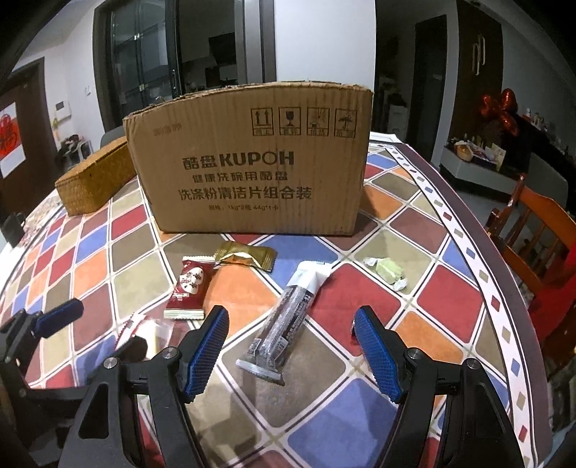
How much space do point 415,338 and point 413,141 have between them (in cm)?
345.9

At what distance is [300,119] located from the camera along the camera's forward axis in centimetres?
14.8

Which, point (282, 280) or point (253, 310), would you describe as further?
point (282, 280)

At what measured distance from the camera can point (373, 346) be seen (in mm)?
91

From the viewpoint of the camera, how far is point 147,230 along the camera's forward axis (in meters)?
0.255

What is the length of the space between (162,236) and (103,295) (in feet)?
0.346

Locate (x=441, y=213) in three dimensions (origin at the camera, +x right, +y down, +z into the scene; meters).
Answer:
(0.220, -0.050, 0.268)

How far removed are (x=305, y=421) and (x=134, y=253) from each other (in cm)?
25.3

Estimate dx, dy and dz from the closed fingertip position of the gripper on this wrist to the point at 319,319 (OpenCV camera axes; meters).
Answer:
(0.020, 0.019, 0.036)

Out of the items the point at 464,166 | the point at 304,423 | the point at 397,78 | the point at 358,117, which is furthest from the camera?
the point at 397,78

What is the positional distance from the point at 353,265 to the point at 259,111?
15.8 cm

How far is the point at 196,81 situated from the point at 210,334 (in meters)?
4.197

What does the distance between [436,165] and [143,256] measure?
279.8 centimetres

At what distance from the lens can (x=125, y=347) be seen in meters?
0.093

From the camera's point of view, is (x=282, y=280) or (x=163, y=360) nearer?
(x=163, y=360)

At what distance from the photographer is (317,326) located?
16.1 cm

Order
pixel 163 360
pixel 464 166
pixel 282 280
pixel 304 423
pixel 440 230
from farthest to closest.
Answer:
pixel 464 166
pixel 440 230
pixel 282 280
pixel 304 423
pixel 163 360

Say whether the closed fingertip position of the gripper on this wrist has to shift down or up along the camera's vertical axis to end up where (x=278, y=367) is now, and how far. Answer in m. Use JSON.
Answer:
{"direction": "down", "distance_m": 0.042}

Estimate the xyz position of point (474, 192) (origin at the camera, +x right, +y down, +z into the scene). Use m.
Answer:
(2.019, -0.607, 1.779)

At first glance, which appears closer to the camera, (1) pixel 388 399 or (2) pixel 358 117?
(1) pixel 388 399

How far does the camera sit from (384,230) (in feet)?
0.790

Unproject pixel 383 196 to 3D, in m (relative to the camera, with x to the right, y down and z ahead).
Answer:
(0.133, -0.075, 0.297)

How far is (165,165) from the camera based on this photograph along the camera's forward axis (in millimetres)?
179

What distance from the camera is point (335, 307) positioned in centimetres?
17.2

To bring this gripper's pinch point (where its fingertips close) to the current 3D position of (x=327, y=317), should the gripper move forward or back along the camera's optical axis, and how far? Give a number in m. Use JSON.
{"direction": "forward", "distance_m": 0.037}

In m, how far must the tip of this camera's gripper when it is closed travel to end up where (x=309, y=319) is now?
0.043

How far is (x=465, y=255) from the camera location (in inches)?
8.15
